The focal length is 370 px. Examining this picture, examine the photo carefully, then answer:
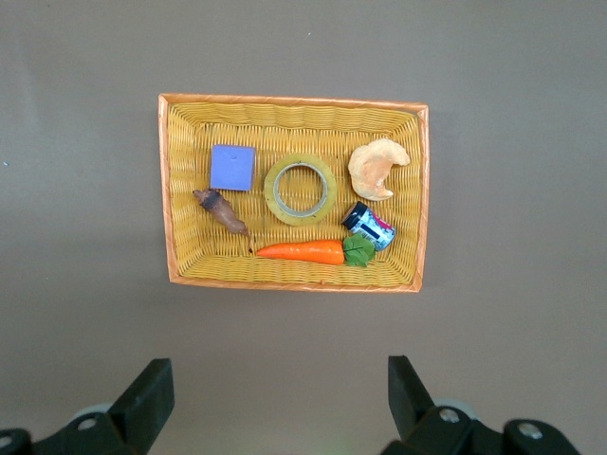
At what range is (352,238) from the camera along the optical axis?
585 mm

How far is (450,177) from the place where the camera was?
23.98 inches

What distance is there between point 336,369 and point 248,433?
0.662ft

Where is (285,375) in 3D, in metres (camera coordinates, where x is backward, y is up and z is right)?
(-0.652, -0.262, -0.035)

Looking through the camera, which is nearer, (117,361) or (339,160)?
(339,160)

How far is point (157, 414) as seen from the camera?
0.13 metres

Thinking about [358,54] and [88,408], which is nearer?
[358,54]

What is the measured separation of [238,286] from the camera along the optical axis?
22.44 inches

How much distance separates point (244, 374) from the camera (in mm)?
650

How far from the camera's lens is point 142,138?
59.5 cm

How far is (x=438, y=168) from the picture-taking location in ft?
1.99

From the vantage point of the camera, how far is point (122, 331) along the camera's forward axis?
63.7 centimetres

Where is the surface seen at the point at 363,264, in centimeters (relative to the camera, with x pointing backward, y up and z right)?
(-59.9, -5.9, 9.4)

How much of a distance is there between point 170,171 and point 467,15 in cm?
52.2

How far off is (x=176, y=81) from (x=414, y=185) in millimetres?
411

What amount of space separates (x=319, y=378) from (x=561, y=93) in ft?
2.07

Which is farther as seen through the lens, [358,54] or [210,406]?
[210,406]

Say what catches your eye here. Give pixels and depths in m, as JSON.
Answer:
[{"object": "small can", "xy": [369, 225], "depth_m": 0.572}]
